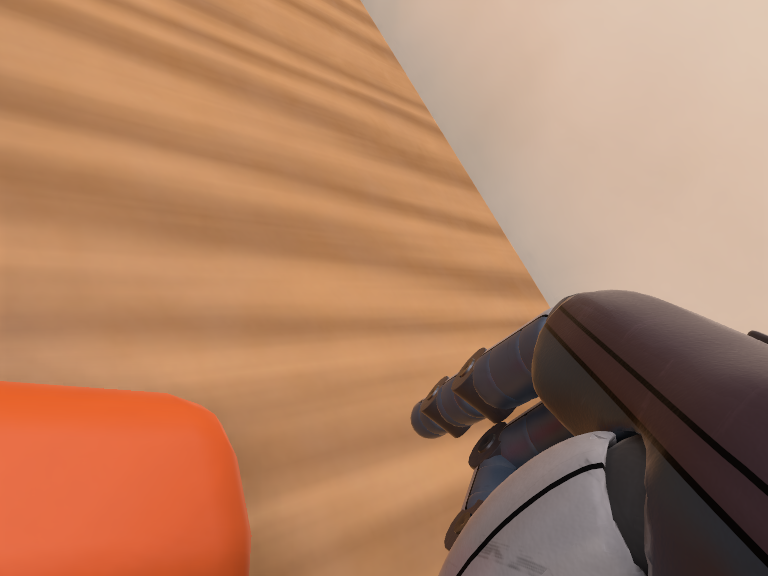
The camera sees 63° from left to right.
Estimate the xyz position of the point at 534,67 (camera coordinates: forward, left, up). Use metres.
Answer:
(0.568, -0.136, 0.199)

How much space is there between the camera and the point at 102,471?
0.417ft

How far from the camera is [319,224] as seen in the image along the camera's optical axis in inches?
13.09

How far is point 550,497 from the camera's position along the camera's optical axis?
0.074 m

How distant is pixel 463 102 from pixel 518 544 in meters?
0.583

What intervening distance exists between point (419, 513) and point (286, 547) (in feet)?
0.231

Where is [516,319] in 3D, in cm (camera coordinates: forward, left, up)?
(43.7, -9.2, -2.2)

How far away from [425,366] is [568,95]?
0.336m

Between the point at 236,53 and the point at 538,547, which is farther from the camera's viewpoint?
the point at 236,53

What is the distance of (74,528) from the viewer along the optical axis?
11.7cm

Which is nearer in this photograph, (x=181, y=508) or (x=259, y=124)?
(x=181, y=508)

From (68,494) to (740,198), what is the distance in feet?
1.595

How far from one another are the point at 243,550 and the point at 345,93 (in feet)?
1.225

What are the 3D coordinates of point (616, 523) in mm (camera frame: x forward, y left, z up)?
(70, -26, -26)

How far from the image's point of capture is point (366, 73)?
51.2 cm

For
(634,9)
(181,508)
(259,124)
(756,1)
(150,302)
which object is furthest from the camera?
(634,9)

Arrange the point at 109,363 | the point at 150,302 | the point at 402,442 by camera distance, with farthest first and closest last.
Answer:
the point at 402,442 → the point at 150,302 → the point at 109,363

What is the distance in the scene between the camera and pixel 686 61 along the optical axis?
1.609 feet

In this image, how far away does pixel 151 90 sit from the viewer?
0.298 metres

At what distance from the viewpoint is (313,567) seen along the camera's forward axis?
0.209m

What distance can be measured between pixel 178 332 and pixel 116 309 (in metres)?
0.023

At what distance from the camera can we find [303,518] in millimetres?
217

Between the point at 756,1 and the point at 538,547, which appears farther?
the point at 756,1
